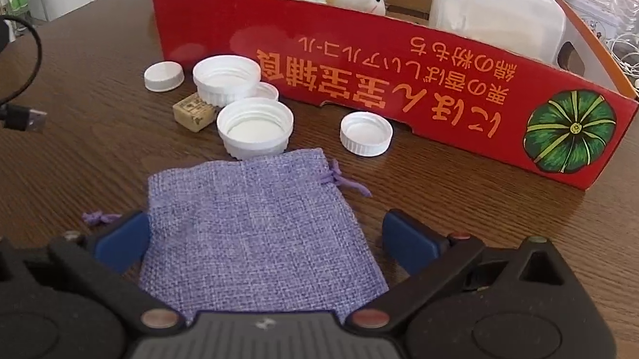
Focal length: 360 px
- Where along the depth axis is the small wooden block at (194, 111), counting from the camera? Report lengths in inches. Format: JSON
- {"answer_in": 8.3}
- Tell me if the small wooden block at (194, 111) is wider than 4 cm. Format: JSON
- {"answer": false}
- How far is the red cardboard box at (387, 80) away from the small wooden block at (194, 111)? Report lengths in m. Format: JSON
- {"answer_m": 0.113}
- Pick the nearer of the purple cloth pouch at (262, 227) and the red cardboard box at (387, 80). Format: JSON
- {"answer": "purple cloth pouch"}
